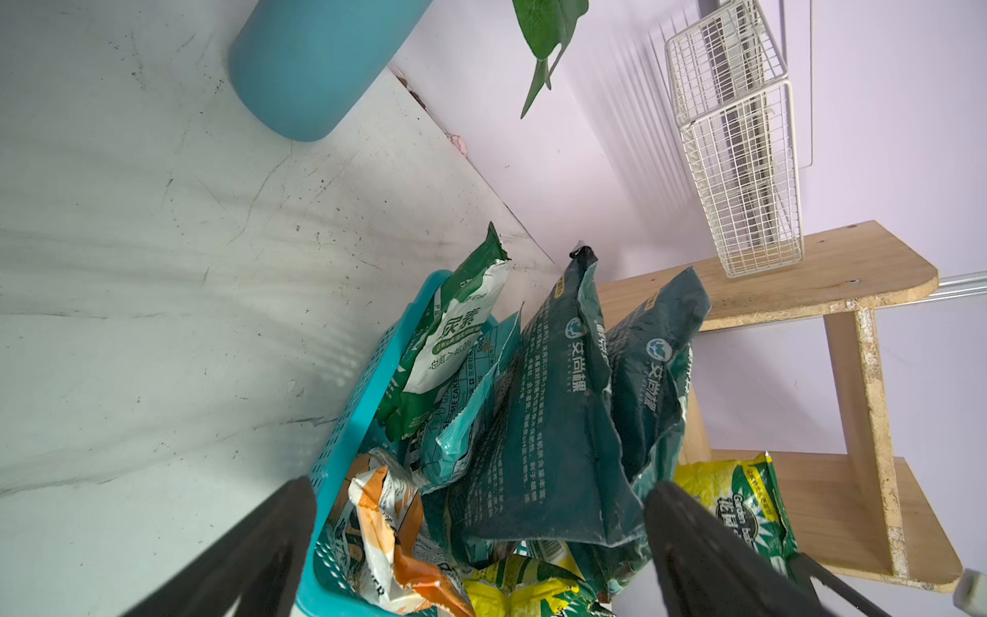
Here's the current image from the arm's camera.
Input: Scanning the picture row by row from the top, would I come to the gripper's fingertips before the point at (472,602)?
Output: Yes.
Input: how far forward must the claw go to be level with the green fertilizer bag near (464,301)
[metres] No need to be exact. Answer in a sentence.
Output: Looking down the gripper's axis, the fingertips are behind the green fertilizer bag near (464,301) by 0.16 metres.
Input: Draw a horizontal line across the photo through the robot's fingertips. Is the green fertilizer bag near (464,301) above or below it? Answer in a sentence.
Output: The green fertilizer bag near (464,301) appears above the robot's fingertips in the photo.
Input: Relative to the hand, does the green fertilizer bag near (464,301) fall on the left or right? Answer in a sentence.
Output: To grasp the green fertilizer bag near (464,301), the jaws have to slide left.
